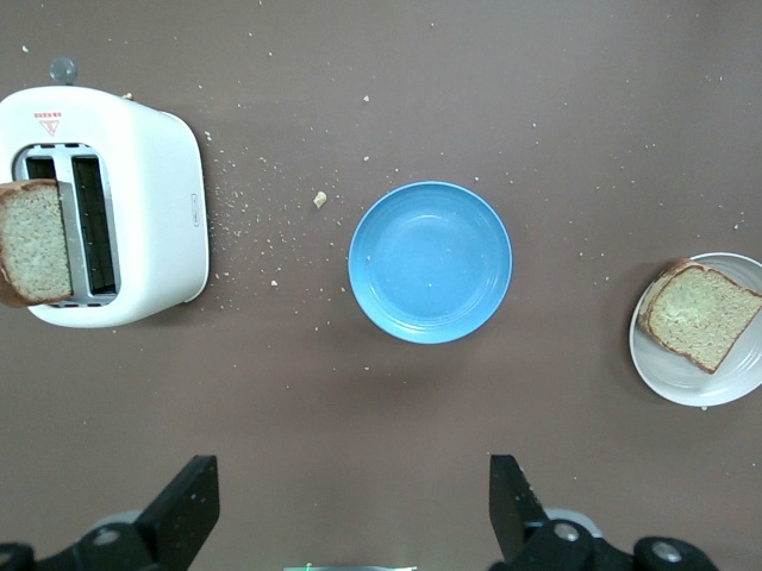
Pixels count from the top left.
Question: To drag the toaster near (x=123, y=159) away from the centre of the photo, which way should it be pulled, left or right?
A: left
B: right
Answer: A: left

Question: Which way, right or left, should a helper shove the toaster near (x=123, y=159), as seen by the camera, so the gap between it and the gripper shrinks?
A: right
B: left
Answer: A: right

